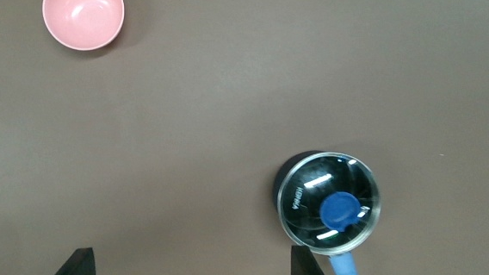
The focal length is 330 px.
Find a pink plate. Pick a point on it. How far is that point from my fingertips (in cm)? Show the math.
Where the fingertips would meet: pixel (193, 253), depth ≈ 16.4 cm
Pink plate: pixel (82, 0), depth ≈ 60.0 cm
Ahead = object depth - fingertip depth = 60.0 - 16.4 = 43.6 cm
Right of the fingertips ≈ -23.1 cm
Down from the fingertips ≈ -29.7 cm
Straight-line distance = √(ahead² + right² + down²) = √(43.6² + (-23.1)² + (-29.7)²) = 57.6 cm
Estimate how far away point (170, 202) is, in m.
0.630
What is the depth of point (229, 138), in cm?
62.6
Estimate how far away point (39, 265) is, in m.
0.632
